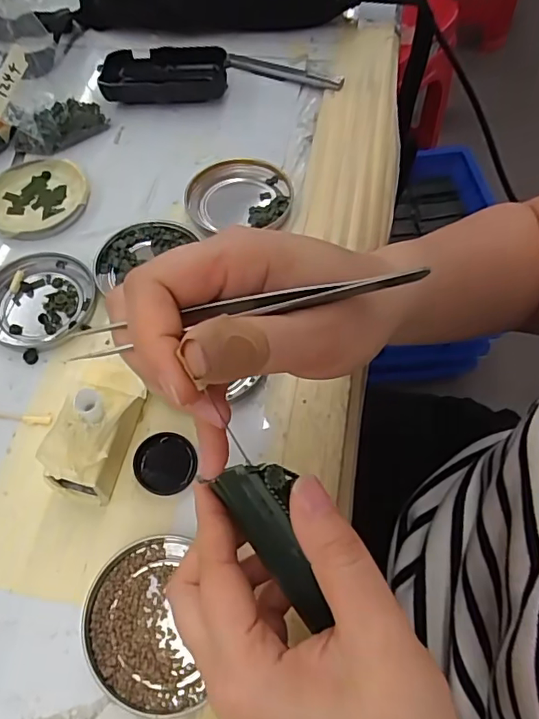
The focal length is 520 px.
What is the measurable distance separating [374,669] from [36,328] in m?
0.281

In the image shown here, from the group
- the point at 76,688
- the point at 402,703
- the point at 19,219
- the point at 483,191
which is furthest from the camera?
the point at 483,191

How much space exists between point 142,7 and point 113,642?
1.832 ft

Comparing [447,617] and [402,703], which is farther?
[447,617]

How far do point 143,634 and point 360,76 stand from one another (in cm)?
46.6

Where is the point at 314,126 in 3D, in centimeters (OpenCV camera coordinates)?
(3.3, -19.2, 44.7)

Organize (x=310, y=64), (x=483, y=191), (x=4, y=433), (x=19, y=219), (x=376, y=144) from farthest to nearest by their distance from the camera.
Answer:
1. (x=483, y=191)
2. (x=310, y=64)
3. (x=376, y=144)
4. (x=19, y=219)
5. (x=4, y=433)

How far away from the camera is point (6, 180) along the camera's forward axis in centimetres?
39.8

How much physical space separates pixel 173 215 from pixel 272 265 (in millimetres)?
238

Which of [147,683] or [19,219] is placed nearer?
[147,683]

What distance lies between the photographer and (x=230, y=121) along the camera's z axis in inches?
18.14

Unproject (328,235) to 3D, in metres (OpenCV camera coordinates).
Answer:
(0.039, -0.089, 0.387)

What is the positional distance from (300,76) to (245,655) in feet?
1.517

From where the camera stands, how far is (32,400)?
0.308 metres

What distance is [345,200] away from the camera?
40.2 cm

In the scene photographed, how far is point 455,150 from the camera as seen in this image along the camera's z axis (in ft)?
3.737

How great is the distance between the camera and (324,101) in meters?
0.461

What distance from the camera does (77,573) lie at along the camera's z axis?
25.9cm

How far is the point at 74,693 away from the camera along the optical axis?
0.765 feet

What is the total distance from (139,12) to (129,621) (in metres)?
0.549

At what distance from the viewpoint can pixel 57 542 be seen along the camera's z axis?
268 millimetres

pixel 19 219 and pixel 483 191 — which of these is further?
pixel 483 191

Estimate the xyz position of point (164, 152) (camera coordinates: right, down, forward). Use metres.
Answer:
(-0.091, -0.173, 0.433)
